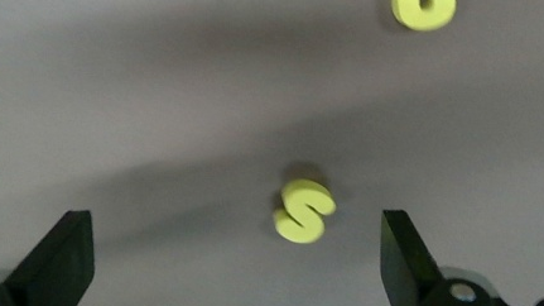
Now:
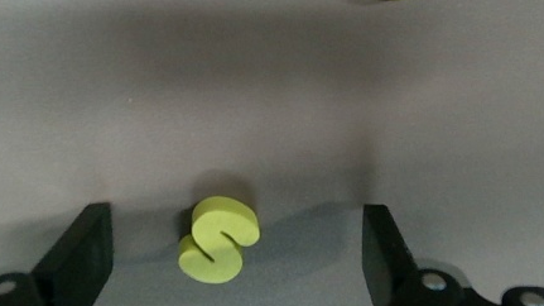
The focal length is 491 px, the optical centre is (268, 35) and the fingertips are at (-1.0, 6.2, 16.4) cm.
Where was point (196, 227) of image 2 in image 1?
[288, 202]
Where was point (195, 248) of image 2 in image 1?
[288, 217]
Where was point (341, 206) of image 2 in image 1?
[393, 184]
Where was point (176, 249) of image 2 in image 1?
[272, 218]
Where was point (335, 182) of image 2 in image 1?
[386, 165]
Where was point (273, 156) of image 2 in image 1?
[336, 146]
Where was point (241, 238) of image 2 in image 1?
[322, 209]
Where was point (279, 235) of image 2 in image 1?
[349, 206]
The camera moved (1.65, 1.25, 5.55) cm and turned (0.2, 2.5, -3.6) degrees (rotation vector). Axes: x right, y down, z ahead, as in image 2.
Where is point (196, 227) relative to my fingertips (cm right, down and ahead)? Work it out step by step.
Same point in image 1: (288, 202)
Lens distortion: small
With the camera's turn undone = (288, 202) rotated by (-0.2, -2.5, 3.6) degrees = (256, 204)
Disparity in x = 256 − 196 = 60 px
Pixels from centre = 256 − 268 = -12 px
Depth = (focal length × move right − pixels from centre × move ahead) / disparity = (491 × 1.65 − (-12) × 5.55) / 60 = (810.15 − (-66.6)) / 60 = 876.75 / 60 = 14.6 cm
Right of the camera = (x − centre x) × depth / focal length = (196 − 268) × 14.6 / 491 = -2.1 cm
Down from the camera = (y − centre y) × depth / focal length = (227 − 35) × 14.6 / 491 = 5.7 cm
From the fingertips = (right, down, depth) − fingertips = (-2.1, 5.7, 14.6) − (-1.0, 6.2, 16.4) = (-1.1, -0.5, -1.8) cm
Is that point where the fingertips would close? yes
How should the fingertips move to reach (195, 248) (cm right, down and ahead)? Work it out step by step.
Same point in image 1: (288, 217)
Lens distortion: small
With the camera's turn undone = (288, 217) rotated by (-0.2, -2.5, 3.6) degrees = (255, 219)
Disparity in x = 255 − 195 = 60 px
Pixels from centre = 255 − 268 = -13 px
Depth = (focal length × move right − pixels from centre × move ahead) / disparity = (491 × 1.65 − (-13) × 5.55) / 60 = (810.15 − (-72.15)) / 60 = 882.3 / 60 = 14.7 cm
Right of the camera = (x − centre x) × depth / focal length = (195 − 268) × 14.7 / 491 = -2.2 cm
Down from the camera = (y − centre y) × depth / focal length = (248 − 35) × 14.7 / 491 = 6.4 cm
From the fingertips = (right, down, depth) − fingertips = (-2.2, 6.4, 14.7) − (-1.0, 6.2, 16.4) = (-1.2, 0.2, -1.7) cm
Is that point where the fingertips would close? yes
